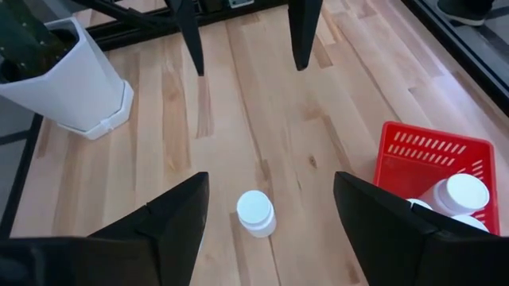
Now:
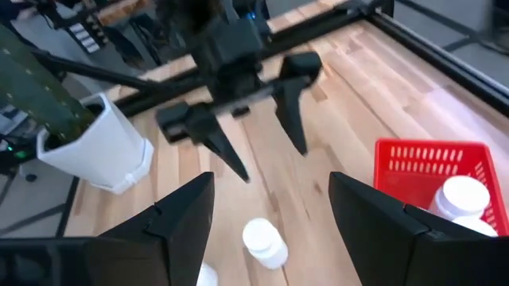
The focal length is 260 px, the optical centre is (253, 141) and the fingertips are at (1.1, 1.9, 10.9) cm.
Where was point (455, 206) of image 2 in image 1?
[457, 203]
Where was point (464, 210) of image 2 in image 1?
[466, 207]
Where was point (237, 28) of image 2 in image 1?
out of view
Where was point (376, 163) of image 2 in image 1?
[381, 148]
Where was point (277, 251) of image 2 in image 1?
[268, 223]
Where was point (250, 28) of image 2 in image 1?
out of view
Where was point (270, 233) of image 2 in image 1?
[265, 208]
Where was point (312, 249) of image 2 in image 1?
[301, 221]
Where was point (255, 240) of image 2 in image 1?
[250, 213]
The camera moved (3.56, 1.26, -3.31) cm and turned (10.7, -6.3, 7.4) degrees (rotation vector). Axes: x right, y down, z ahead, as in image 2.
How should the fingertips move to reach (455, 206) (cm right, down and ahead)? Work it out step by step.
Same point in image 1: (457, 203)
Lens distortion: small
Corrected for the turn = (457, 203) rotated by (-10.7, 6.3, -7.4) degrees = (533, 233)
Shift in x = 533 - 455 = 78 px
Pixels from centre = 533 - 253 = 280 px
Depth = (focal length * move right - pixels from centre * move ahead) / shift = (260 * 3.56 - 280 * (-3.31)) / 78 = (925.6 - (-926.8)) / 78 = 1852.4 / 78 = 23.7 cm
Right of the camera: about 18.7 cm
Down from the camera: about 6.0 cm
From the fingertips = (right, down, depth) - fingertips = (18.7, 6.0, 23.7) - (1.1, 1.9, 10.9) = (17.6, 4.1, 12.8) cm
Would closing now pinch that exact spot? no
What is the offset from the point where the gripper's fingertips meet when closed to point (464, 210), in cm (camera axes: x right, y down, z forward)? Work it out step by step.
Same point in image 1: (466, 207)
Lens distortion: small
Corrected for the turn = (466, 207) rotated by (-10.7, 6.3, -7.4) degrees = (547, 237)
Shift in x = 547 - 464 = 83 px
Pixels from centre = 547 - 253 = 294 px
Depth = (focal length * move right - pixels from centre * move ahead) / shift = (260 * 3.56 - 294 * (-3.31)) / 83 = (925.6 - (-973.14)) / 83 = 1898.74 / 83 = 22.9 cm
Right of the camera: about 18.9 cm
Down from the camera: about 6.2 cm
From the fingertips = (right, down, depth) - fingertips = (18.9, 6.2, 22.9) - (1.1, 1.9, 10.9) = (17.8, 4.3, 12.0) cm
Would closing now pinch that exact spot? no
